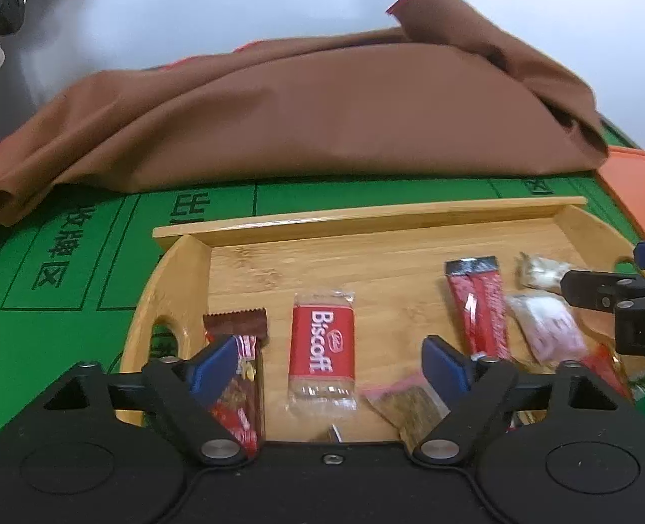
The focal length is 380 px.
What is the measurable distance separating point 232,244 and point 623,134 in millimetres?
654

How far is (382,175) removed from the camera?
13.61 inches

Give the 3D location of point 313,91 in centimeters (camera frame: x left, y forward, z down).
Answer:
(0.9, 32.4, -15.9)

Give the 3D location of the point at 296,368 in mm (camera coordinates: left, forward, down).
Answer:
(14, 195, 57)

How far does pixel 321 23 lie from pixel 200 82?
52.6 cm

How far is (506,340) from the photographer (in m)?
0.190

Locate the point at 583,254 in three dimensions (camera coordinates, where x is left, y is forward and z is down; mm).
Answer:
(-220, 261, -4)

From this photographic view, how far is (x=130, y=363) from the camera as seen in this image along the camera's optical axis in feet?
0.541

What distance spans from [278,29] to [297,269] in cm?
67.4

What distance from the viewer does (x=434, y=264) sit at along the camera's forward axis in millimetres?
256

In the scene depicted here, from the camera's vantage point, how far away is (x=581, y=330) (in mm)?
205

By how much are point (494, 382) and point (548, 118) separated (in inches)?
16.55

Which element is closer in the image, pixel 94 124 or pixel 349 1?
pixel 94 124

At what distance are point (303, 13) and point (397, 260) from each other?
26.58 inches

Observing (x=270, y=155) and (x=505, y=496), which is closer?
(x=505, y=496)

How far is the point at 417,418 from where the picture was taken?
15.5cm

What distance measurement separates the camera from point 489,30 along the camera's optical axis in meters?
0.435

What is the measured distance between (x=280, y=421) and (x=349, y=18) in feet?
2.600

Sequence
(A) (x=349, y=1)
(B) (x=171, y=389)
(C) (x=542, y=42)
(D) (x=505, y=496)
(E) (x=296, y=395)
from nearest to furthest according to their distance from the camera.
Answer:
(D) (x=505, y=496), (B) (x=171, y=389), (E) (x=296, y=395), (A) (x=349, y=1), (C) (x=542, y=42)

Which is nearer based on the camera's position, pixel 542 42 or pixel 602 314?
pixel 602 314

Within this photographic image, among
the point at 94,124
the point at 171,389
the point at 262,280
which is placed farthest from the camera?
the point at 94,124

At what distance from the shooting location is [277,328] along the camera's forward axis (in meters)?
0.221

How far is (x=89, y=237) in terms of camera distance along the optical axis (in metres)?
0.290
